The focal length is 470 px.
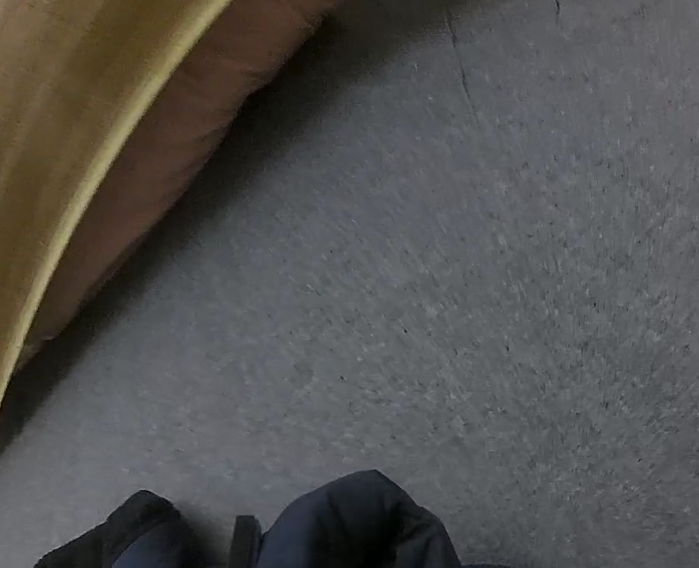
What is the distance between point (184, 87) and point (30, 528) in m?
0.433

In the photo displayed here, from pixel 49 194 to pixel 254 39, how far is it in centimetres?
20.9

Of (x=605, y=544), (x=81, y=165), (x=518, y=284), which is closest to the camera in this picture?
(x=605, y=544)

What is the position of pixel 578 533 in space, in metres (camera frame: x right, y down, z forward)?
(0.080, 0.075, 0.127)

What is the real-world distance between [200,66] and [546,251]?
0.292 meters

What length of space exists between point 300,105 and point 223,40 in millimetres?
83

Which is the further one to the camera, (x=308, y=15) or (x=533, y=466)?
(x=308, y=15)

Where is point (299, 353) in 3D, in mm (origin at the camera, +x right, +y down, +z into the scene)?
(-26, 36, 239)

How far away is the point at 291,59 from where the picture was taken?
0.433 m

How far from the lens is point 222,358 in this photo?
0.275 metres

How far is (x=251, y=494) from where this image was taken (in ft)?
0.693

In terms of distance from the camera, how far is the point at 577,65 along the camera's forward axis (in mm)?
217

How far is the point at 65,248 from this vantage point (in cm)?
37.0

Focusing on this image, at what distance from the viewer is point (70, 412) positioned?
1.229 ft

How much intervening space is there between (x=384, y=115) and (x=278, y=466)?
0.223 m

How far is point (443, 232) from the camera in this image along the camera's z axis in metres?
0.222

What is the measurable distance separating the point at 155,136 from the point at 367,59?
181mm

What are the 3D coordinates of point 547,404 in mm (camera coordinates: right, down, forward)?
(73, 39, 157)

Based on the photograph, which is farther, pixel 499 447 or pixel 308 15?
pixel 308 15

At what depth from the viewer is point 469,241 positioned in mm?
210

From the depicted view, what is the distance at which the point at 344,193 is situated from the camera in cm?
28.0

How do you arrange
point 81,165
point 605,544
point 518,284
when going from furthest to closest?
point 81,165, point 518,284, point 605,544

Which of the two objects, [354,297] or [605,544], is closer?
[605,544]
